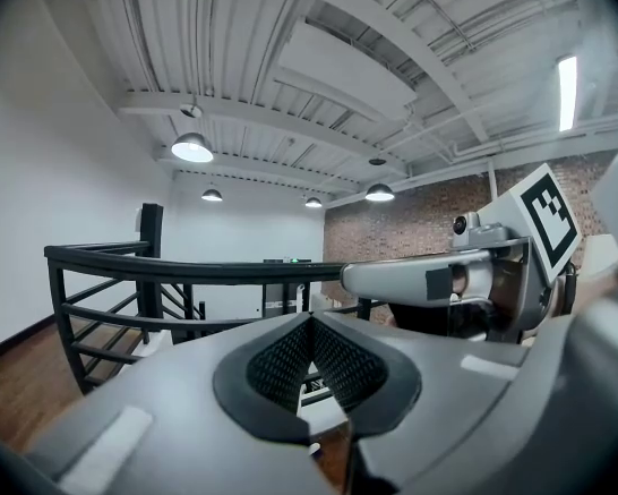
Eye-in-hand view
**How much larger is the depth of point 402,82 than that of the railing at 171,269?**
Around 63 centimetres.

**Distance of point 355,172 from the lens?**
Around 434 centimetres.

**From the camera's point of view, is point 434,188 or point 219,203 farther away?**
Point 219,203.

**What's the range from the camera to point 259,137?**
Around 283 centimetres.

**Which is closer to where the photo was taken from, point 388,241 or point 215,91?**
Point 215,91.

